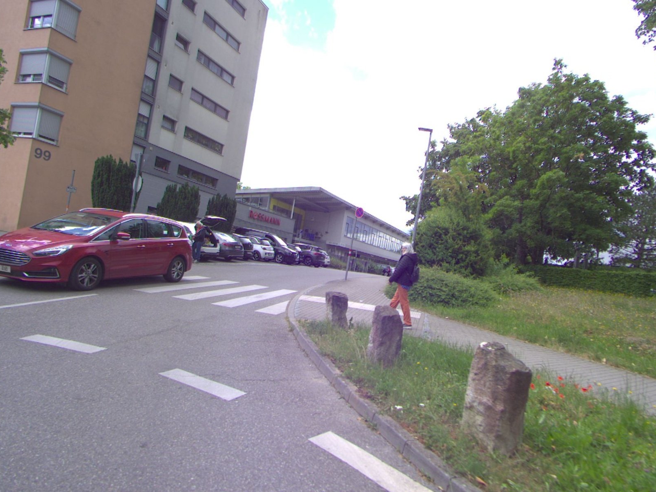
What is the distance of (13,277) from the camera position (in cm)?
765

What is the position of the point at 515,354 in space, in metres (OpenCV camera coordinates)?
(3.29, 1.82, 6.87)

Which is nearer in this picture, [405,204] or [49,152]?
[49,152]

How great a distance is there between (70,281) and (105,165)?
13003 mm

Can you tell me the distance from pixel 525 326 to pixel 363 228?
5010 cm

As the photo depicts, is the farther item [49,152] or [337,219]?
[337,219]

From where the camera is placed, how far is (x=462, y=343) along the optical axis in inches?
284

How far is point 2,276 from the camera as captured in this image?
7.73 m

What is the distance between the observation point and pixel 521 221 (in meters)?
29.4

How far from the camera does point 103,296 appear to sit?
810 centimetres

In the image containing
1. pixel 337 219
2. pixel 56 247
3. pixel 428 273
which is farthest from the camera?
pixel 337 219

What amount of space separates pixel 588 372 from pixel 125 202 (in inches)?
769

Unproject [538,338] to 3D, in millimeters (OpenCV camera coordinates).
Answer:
(4560, 1928, 8472)

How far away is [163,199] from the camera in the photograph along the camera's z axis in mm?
24388

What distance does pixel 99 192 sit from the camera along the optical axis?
19.3 metres

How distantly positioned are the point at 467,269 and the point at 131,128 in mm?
22027

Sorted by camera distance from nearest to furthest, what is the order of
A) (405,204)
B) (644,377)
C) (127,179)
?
(644,377) < (127,179) < (405,204)

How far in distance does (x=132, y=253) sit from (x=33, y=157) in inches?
647

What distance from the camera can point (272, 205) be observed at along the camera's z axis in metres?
47.2

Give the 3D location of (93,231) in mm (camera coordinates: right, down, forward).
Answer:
(-5796, -352, 10358)

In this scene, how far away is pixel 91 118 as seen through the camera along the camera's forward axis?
2369 centimetres

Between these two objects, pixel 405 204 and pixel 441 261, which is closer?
pixel 441 261

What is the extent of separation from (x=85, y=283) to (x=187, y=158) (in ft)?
77.8
